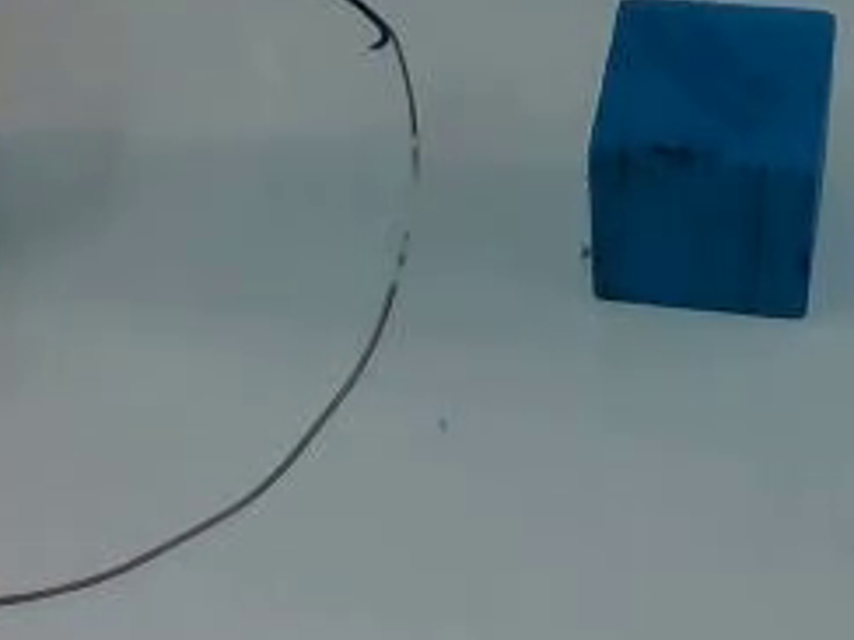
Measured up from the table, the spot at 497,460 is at 0 mm.
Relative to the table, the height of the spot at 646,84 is 55 mm.
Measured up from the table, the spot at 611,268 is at 16 mm.
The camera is 366 mm above the table.
